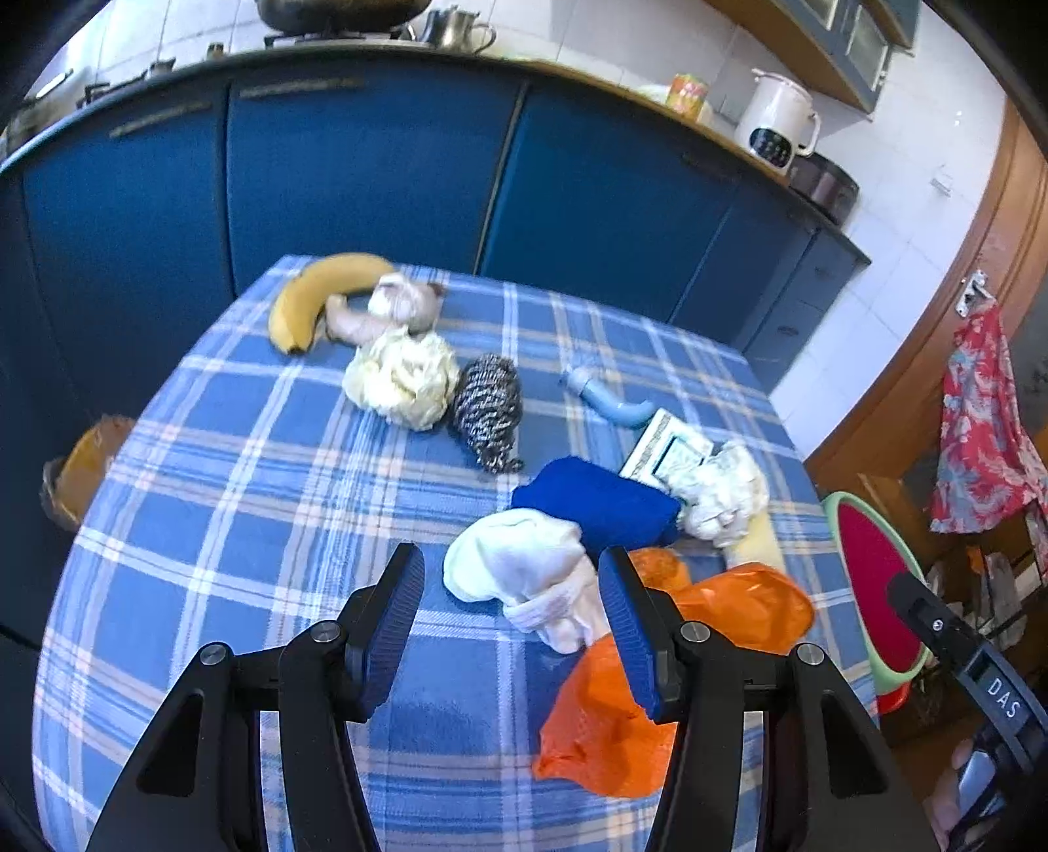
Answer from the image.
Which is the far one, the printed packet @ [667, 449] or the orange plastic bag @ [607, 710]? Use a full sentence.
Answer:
Looking at the printed packet @ [667, 449] and the orange plastic bag @ [607, 710], the one further back is the printed packet.
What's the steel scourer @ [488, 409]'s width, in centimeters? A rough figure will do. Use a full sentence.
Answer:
The steel scourer @ [488, 409] is roughly 4 centimeters across.
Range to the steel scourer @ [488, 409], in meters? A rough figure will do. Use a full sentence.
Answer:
The depth of the steel scourer @ [488, 409] is 0.22 meters.
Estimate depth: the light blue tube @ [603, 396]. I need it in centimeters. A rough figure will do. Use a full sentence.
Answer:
The light blue tube @ [603, 396] appears at a camera distance of 28 centimeters.
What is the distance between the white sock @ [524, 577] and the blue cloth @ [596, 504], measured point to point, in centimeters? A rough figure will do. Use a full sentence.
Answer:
Taking depth into account, the white sock @ [524, 577] and the blue cloth @ [596, 504] are 6 centimeters apart.
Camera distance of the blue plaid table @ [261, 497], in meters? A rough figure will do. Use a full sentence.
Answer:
Measured from the camera, the blue plaid table @ [261, 497] is 0.18 meters away.
